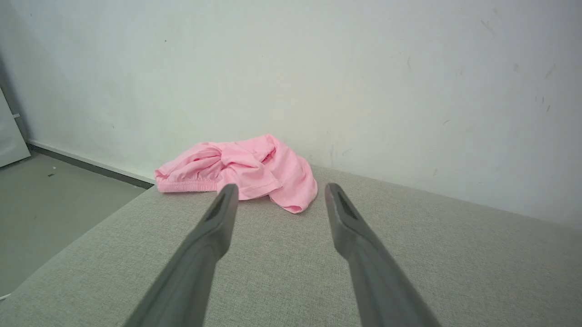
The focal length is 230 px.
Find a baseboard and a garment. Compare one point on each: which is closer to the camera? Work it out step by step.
Baseboard: pixel (43, 146), depth ≈ 113.5 cm
Garment: pixel (255, 162), depth ≈ 35.8 cm
Compare the depths: 35.8 < 113.5
Closer: garment
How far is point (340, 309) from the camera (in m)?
0.219
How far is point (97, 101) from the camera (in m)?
0.848
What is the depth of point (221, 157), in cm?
39.2
